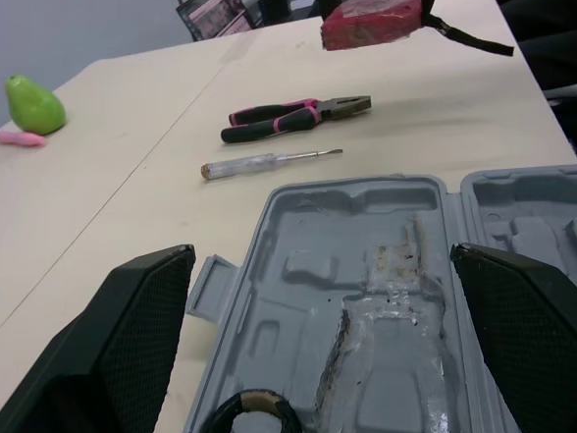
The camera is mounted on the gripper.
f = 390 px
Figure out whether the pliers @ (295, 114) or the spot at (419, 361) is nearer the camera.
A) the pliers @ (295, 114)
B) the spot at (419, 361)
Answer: B
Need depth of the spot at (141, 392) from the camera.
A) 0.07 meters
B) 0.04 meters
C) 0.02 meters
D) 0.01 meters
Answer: A
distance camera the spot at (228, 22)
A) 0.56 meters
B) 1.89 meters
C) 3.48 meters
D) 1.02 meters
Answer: D
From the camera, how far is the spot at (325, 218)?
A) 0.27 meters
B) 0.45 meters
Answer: A
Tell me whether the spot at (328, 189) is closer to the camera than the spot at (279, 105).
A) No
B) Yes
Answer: B
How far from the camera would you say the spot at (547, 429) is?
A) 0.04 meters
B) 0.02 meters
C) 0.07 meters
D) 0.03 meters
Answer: C
